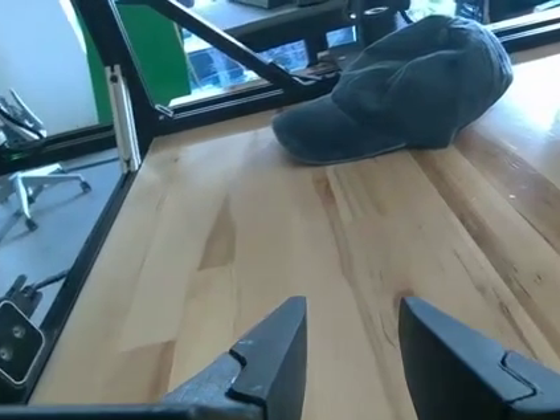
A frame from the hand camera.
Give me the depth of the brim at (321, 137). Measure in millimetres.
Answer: 452 mm.
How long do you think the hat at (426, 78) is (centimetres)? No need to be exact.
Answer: 22 cm or so.
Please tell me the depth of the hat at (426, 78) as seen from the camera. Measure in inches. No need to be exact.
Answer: The depth is 16 in.
